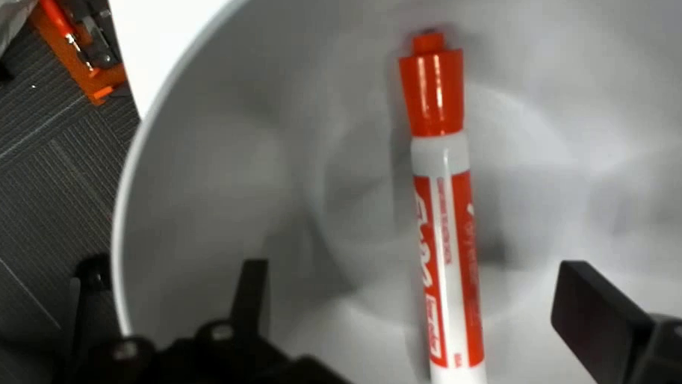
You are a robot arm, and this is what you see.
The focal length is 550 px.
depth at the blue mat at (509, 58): blue mat not found
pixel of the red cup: not in this picture
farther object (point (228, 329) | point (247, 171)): point (247, 171)
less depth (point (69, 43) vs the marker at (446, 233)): the marker at (446, 233)
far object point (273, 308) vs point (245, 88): point (273, 308)
